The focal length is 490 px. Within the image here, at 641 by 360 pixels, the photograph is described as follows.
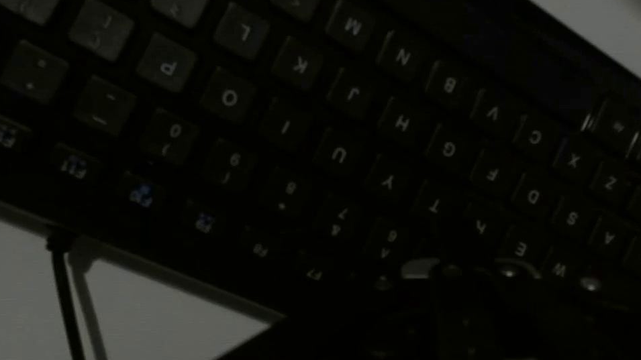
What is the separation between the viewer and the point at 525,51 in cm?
17.2

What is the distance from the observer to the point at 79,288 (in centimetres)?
17.1

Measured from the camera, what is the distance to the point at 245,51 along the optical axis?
0.153 metres

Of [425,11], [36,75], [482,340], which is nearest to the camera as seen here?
[482,340]

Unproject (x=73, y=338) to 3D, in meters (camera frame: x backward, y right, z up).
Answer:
(-0.158, -0.077, -0.050)

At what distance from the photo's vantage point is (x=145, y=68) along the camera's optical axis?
0.485ft

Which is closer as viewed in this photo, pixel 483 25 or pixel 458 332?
pixel 458 332

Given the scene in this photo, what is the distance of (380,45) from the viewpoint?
162mm

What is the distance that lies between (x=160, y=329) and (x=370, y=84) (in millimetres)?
112

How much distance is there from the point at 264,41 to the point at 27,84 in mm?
66

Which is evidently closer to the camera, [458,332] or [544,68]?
[458,332]

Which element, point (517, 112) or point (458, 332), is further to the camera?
point (517, 112)

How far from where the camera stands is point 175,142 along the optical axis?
0.151m

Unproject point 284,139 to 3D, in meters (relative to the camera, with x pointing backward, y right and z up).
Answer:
(-0.156, -0.011, 0.013)

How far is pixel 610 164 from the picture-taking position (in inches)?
7.10

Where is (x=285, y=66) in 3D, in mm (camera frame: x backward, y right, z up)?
(-156, -11, 35)

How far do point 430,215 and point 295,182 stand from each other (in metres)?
0.048

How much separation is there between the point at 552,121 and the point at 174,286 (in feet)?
0.485

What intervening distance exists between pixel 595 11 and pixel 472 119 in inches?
2.95

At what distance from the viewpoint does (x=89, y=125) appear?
14.6cm

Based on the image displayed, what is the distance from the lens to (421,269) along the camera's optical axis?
0.423 ft

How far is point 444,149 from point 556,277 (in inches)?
2.63

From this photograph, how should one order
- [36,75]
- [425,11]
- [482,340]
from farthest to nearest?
[425,11] > [36,75] > [482,340]
